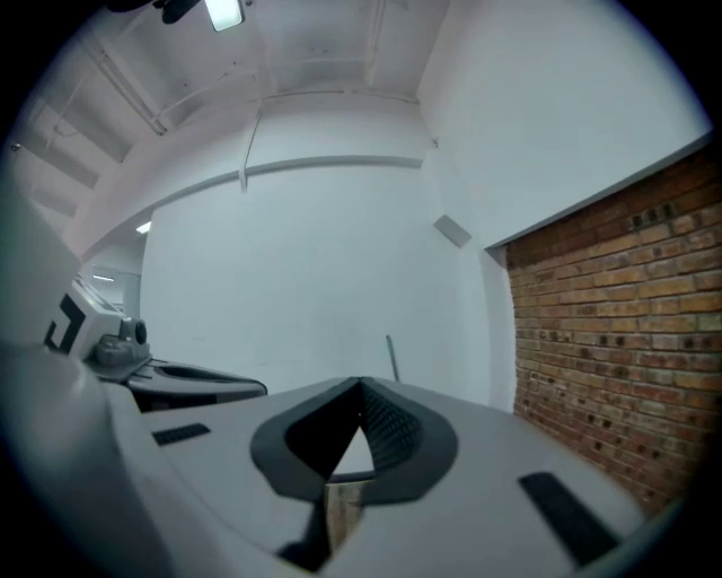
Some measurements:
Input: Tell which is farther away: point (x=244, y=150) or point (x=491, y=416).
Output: point (x=244, y=150)
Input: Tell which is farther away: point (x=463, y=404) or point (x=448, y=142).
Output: point (x=448, y=142)
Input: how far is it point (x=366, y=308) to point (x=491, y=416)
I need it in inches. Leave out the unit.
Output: 32.5
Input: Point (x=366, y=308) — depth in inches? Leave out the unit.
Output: 34.5
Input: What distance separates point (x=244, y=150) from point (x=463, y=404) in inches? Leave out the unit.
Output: 60.9
